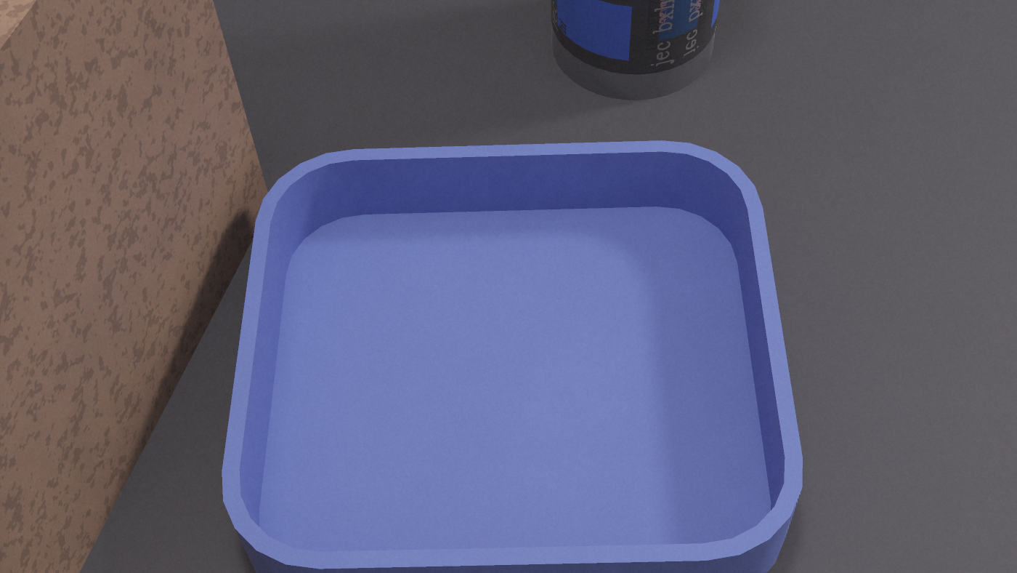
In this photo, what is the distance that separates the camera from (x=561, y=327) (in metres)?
0.466

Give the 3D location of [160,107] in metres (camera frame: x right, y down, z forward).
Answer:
(-0.109, -0.056, 0.404)

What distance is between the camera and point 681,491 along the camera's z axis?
1.398ft

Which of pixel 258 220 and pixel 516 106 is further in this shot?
pixel 516 106

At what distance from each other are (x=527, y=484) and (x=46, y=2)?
211mm

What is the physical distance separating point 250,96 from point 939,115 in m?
0.285

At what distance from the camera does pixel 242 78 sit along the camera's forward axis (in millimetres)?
549

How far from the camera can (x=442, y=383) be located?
17.85 inches

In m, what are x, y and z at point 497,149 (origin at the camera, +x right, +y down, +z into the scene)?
(-0.004, -0.050, 0.474)

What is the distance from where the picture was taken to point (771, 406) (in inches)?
16.40

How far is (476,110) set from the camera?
534 mm

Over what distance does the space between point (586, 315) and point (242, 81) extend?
0.190 metres

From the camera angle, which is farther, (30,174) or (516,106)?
(516,106)

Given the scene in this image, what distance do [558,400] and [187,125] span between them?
15.6 centimetres

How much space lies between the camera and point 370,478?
1.420 feet

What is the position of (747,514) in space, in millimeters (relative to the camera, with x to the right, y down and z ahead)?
(78, 74, 421)

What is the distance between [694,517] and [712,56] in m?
0.216

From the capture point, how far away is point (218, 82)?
0.439 metres

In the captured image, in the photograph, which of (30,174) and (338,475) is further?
(338,475)

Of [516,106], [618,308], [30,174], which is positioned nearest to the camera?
[30,174]

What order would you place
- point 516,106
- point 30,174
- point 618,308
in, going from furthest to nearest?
point 516,106 → point 618,308 → point 30,174

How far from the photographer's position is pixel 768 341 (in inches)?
16.60

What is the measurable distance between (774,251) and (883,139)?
2.94 inches
